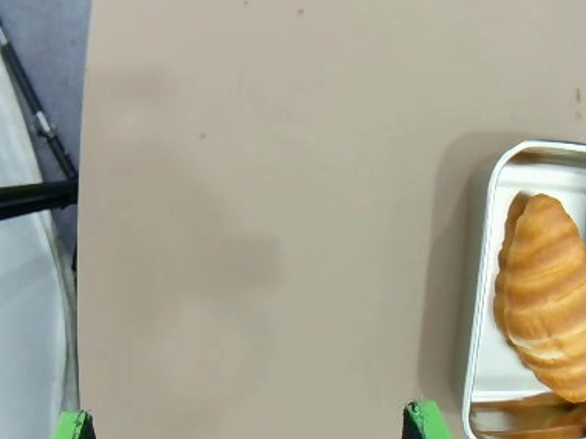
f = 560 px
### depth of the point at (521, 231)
13.1 inches

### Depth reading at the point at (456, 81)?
13.4 inches

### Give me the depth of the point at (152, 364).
14.1 inches

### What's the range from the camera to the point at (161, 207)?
13.6 inches

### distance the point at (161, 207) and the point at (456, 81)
8.0 inches

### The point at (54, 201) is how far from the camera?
34.1 inches

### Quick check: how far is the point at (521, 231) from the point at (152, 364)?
10.1 inches

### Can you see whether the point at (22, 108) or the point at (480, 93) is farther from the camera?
the point at (22, 108)

